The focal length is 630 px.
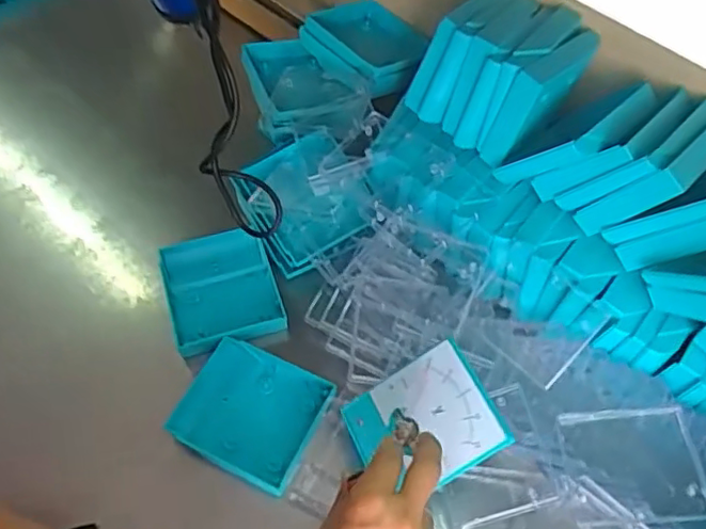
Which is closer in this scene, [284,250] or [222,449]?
[222,449]

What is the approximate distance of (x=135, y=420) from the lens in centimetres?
100.3

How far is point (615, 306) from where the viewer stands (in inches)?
20.27

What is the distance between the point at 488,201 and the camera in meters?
0.575

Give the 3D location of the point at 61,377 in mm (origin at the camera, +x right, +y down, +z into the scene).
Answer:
(-449, 174, 992)

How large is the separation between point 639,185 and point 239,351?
37.3cm

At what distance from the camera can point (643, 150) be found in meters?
0.479

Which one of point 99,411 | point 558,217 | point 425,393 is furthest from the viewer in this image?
point 99,411

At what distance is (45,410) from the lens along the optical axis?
98.1 centimetres

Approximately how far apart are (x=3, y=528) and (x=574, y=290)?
44.4 cm

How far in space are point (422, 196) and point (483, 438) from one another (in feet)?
0.736

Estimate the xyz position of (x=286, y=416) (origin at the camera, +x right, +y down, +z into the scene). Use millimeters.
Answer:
(-59, 136, 566)

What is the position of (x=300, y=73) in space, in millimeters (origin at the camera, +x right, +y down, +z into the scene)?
(-54, -198, 656)

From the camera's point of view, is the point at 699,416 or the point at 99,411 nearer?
the point at 699,416

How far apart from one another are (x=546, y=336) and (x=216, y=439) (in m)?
0.307

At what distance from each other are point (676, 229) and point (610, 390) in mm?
156

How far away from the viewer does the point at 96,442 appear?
991 mm

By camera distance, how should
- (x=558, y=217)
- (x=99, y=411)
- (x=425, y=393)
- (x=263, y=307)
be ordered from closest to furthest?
(x=425, y=393)
(x=558, y=217)
(x=263, y=307)
(x=99, y=411)

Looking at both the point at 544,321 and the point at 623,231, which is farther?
the point at 544,321

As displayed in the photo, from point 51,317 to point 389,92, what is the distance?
64.6cm

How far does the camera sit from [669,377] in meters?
0.509

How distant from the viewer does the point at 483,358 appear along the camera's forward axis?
551 mm

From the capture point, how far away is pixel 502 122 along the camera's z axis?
1.806 ft
